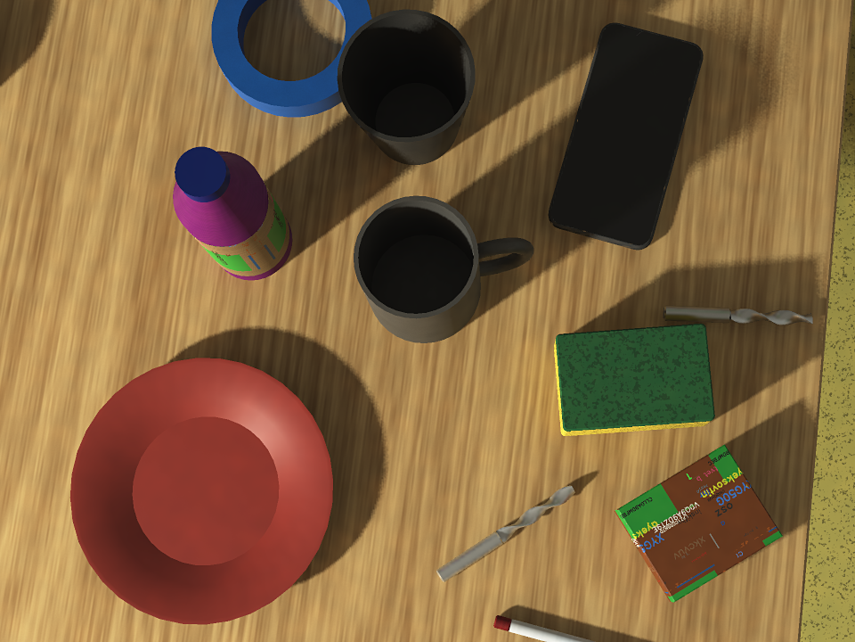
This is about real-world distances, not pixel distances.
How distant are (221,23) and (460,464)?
34.9 centimetres

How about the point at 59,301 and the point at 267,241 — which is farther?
the point at 59,301

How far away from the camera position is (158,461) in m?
1.004

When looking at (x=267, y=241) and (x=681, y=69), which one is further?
(x=681, y=69)

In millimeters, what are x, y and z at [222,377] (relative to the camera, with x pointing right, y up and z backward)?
(-139, -38, -1001)

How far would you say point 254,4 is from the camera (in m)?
1.050

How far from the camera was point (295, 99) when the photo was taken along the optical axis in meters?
1.022

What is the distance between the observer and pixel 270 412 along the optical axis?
0.998 meters

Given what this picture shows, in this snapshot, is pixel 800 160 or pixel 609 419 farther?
pixel 800 160

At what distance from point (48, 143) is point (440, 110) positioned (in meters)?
0.280

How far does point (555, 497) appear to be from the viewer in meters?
0.984

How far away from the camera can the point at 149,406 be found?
100.3cm

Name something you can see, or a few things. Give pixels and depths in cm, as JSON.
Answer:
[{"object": "cup", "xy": [407, 83], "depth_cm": 104.0}, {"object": "bottle", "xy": [231, 213], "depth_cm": 88.6}]

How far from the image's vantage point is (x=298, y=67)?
1051mm

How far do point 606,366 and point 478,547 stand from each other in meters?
0.147

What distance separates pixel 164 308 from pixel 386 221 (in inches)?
7.11

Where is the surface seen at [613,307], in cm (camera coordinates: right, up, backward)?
(12.7, 0.9, -101.1)

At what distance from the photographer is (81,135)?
1050 mm
